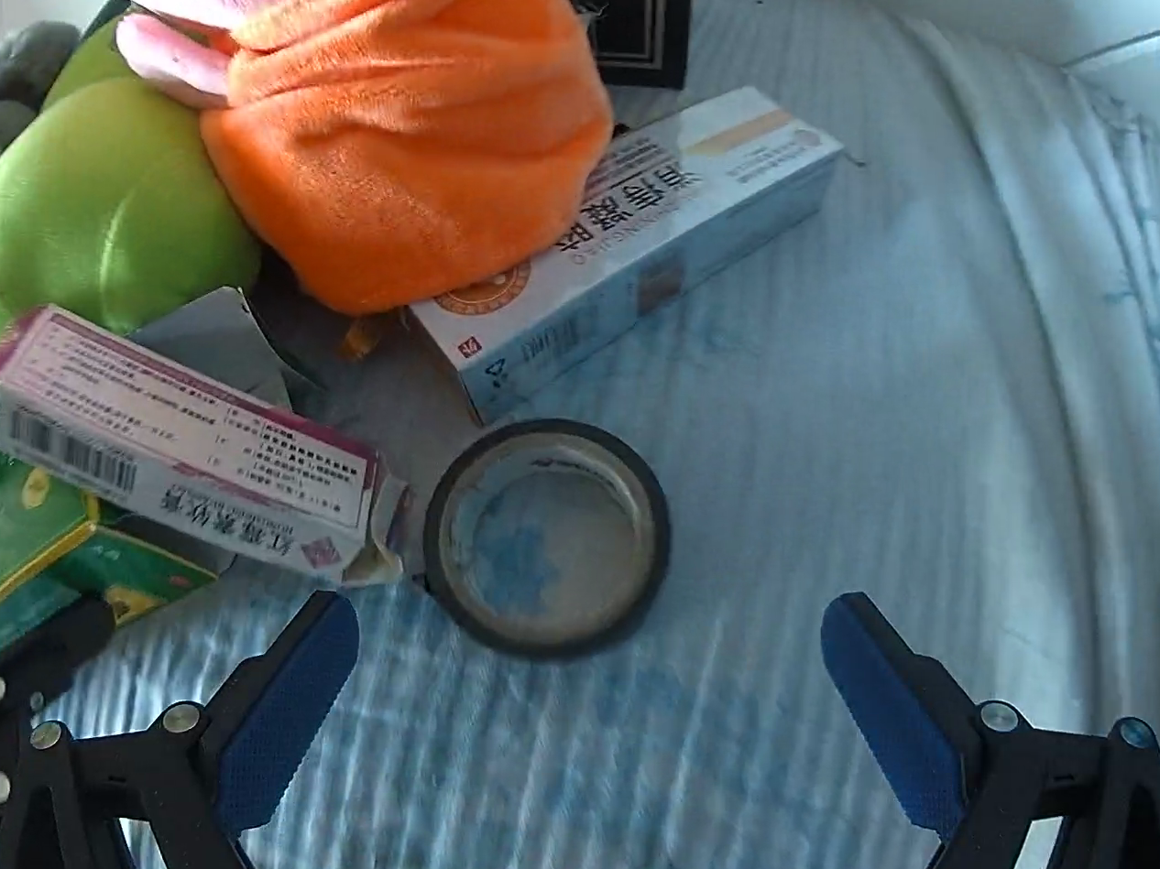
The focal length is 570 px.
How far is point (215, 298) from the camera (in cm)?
10.6
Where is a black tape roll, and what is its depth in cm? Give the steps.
Position in the image: (552, 444)
Edges: (423, 539), (670, 539)
Apparent span = 670 - 423 = 247 px
Physical span ≈ 5.5 cm
Distance = focal length × physical span / apparent span = 570 × 5.5 / 247 = 12.7 cm
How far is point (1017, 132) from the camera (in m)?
0.197
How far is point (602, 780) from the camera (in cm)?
11.0
